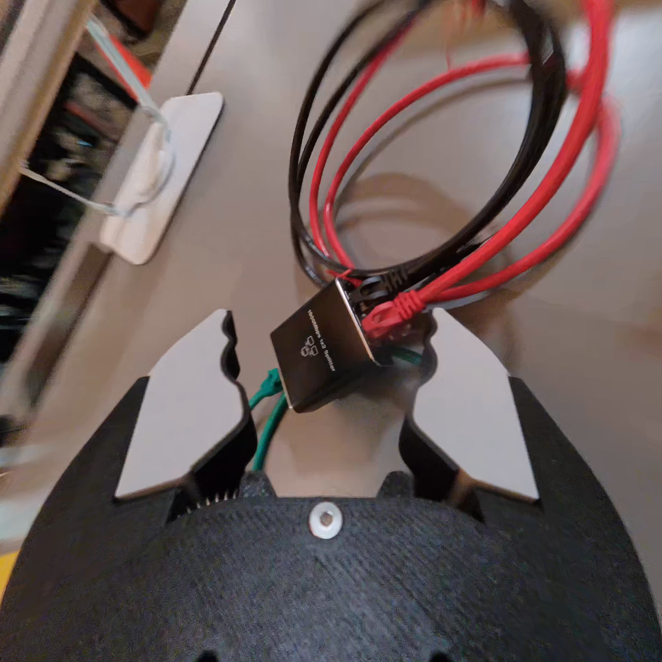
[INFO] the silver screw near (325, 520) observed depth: 5.2 cm
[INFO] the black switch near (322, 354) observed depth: 14.2 cm
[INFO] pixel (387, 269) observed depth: 14.3 cm
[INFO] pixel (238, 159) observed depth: 28.5 cm
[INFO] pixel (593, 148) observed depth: 13.4 cm
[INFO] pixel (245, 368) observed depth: 21.6 cm
